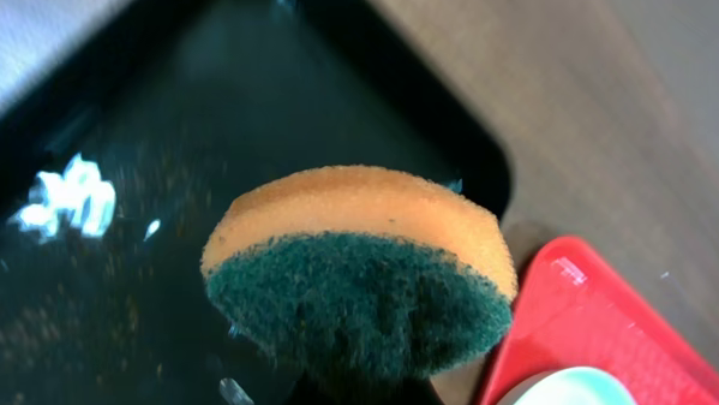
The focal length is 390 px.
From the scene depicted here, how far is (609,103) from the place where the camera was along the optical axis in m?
0.348

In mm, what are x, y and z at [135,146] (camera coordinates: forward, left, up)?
(165, 95, 24)

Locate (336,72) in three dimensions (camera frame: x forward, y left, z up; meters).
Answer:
(0.212, 0.012, 0.070)

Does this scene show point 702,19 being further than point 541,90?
Yes

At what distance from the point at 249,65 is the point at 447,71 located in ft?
0.430

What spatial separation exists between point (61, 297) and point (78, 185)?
43 mm

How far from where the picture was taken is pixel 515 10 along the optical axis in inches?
11.61

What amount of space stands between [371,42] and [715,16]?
42.7cm

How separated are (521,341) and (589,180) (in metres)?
0.153

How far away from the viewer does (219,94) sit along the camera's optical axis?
0.182 metres

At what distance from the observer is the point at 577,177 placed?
31.6 centimetres

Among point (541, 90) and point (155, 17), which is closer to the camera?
point (155, 17)

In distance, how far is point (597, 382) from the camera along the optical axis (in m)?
0.290

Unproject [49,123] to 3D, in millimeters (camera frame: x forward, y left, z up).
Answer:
(141, 112, 29)

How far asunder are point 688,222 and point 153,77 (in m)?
0.505

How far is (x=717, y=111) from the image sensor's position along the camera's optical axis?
1.340 ft

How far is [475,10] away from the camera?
0.900 feet

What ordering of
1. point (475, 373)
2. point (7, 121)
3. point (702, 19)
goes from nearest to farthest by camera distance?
point (7, 121)
point (475, 373)
point (702, 19)

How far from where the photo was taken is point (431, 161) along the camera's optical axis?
0.778ft

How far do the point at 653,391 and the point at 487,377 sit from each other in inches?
8.40

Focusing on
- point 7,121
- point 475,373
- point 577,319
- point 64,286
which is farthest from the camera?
point 577,319

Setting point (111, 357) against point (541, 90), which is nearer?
point (111, 357)

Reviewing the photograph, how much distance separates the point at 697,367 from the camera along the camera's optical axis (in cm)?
36.8
